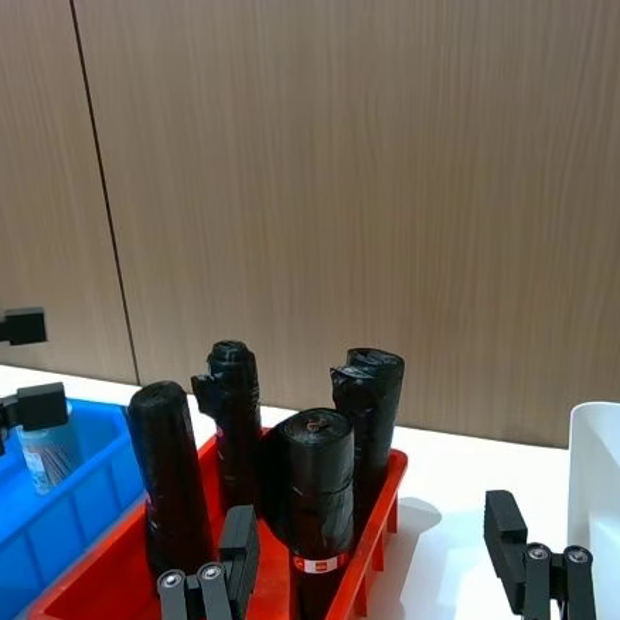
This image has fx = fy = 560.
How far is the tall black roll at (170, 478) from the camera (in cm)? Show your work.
Actual size ~ 3.5 cm
Opposite edges: (145, 482), (198, 474)
Size in the image = sqrt((198 - 145)**2 + (482 - 474)**2) = 54 px
Distance from the camera = focal length * actual size / size in the image = 560 * 3.5 / 54 = 36.3 cm
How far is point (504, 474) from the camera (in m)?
0.571
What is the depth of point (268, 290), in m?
0.656
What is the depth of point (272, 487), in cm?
34.2
